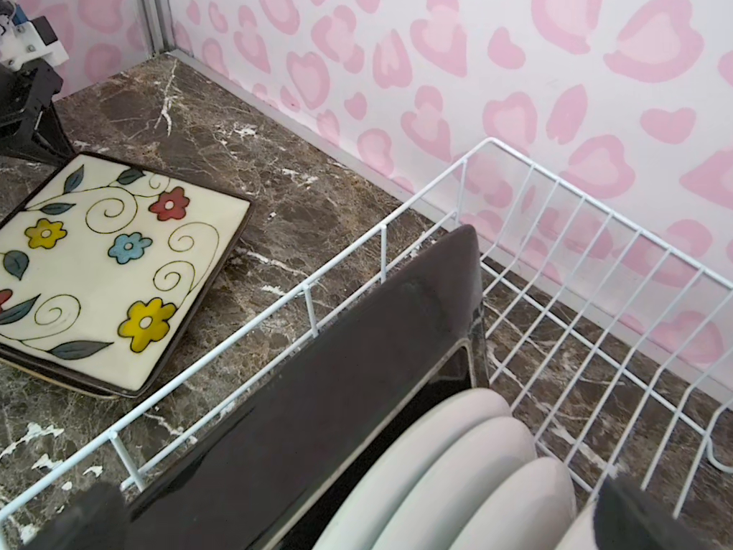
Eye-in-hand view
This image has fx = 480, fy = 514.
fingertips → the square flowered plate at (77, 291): 39.9 cm
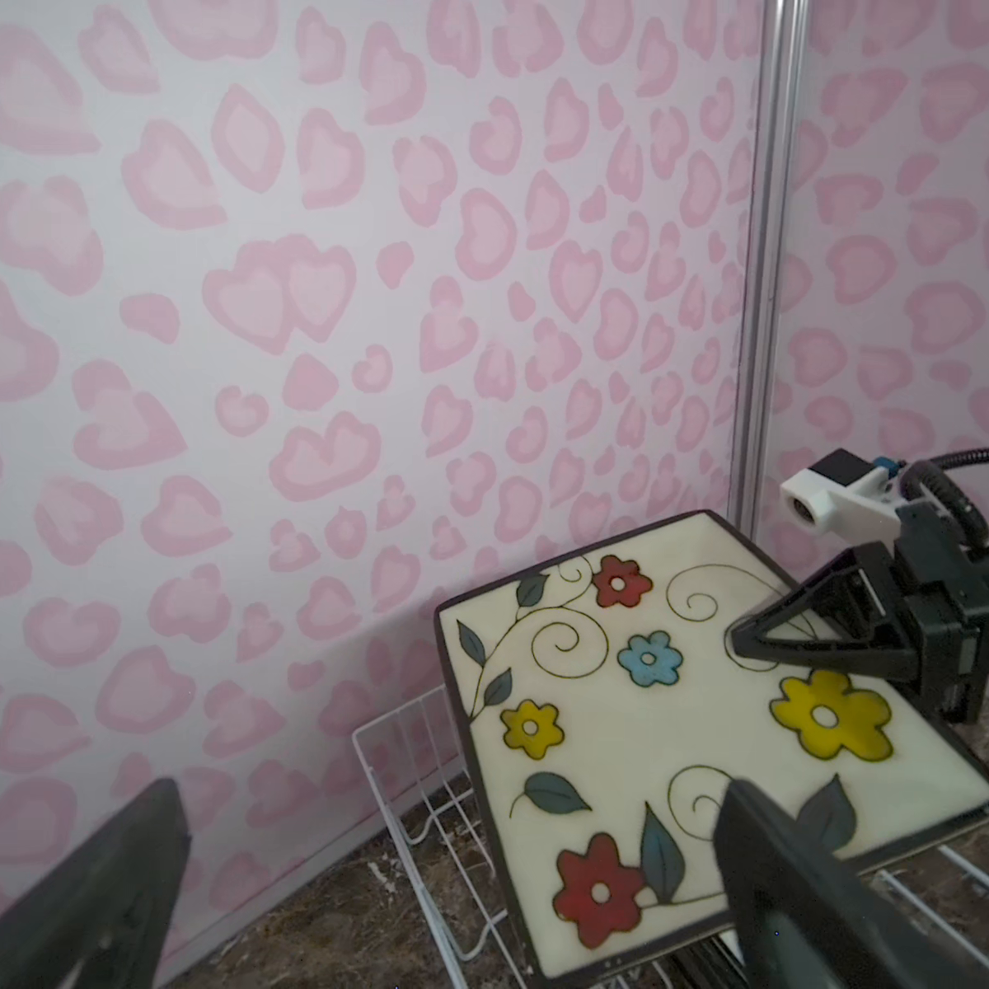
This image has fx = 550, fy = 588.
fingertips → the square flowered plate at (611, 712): 22.9 cm
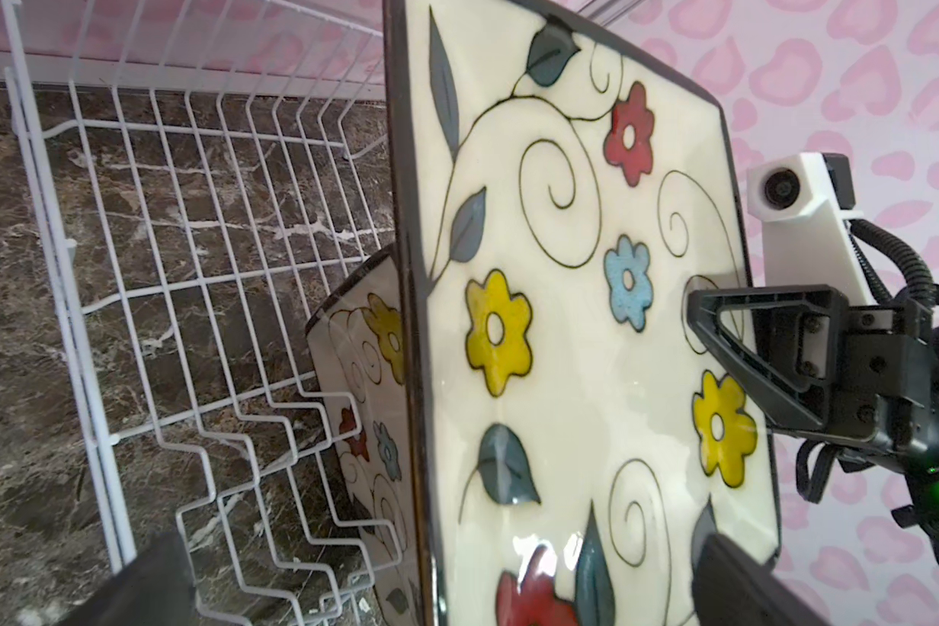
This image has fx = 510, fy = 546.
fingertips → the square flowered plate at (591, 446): 9.0 cm
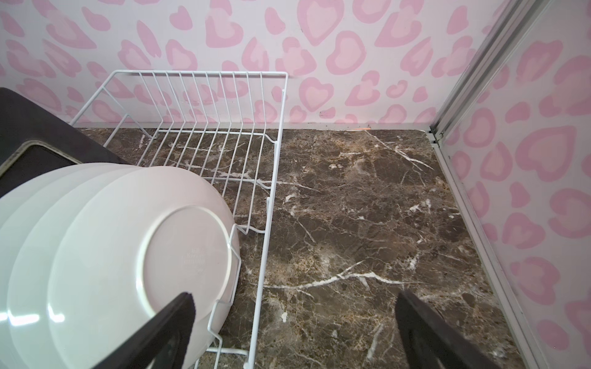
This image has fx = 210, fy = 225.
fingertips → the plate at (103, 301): 15.3 cm
